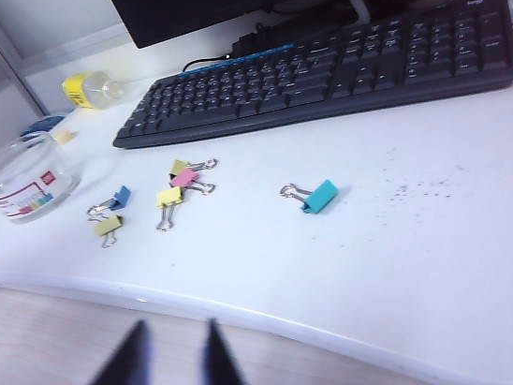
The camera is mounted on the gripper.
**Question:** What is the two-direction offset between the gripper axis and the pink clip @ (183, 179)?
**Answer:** 1.2 inches to the left, 5.9 inches down

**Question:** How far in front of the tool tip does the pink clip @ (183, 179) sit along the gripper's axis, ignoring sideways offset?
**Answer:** 11.0 inches

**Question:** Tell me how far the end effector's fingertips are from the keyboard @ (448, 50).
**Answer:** 14.4 inches

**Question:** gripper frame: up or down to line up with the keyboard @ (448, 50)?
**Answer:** down

